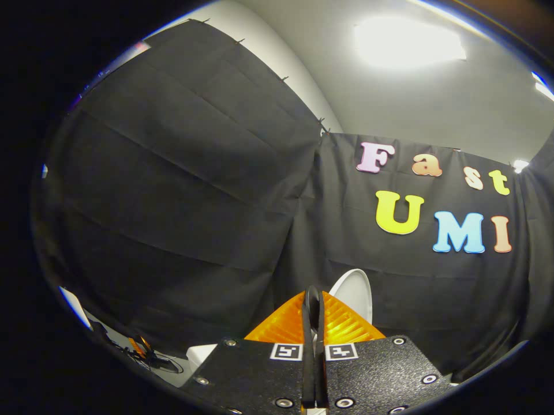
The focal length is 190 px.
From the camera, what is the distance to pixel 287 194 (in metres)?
1.055

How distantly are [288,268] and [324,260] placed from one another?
0.195m

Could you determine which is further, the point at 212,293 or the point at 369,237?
the point at 369,237

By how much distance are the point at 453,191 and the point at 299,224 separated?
3.378 feet

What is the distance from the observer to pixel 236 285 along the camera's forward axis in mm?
766

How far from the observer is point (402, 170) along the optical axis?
3.458ft

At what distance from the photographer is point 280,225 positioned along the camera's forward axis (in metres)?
0.994

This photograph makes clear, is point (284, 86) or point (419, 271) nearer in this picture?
point (419, 271)

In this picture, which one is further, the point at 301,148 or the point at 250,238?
the point at 301,148

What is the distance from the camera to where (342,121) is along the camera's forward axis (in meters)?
2.518

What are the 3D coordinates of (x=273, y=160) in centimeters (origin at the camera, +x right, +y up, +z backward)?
(-2.5, 29.4, -100.9)

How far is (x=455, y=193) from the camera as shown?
0.795 meters

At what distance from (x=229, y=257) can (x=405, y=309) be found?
0.900m

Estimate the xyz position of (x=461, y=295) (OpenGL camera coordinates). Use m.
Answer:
(0.917, -0.537, -0.509)

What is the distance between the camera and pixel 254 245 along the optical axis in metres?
0.869

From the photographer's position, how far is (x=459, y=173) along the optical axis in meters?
0.829

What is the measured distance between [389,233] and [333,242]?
321 mm

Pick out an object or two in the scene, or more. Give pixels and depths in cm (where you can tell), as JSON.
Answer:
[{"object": "lid", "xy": [355, 293]}, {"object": "bright lamp", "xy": [408, 43]}, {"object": "black cloth wall", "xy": [186, 190], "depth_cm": 65.9}]
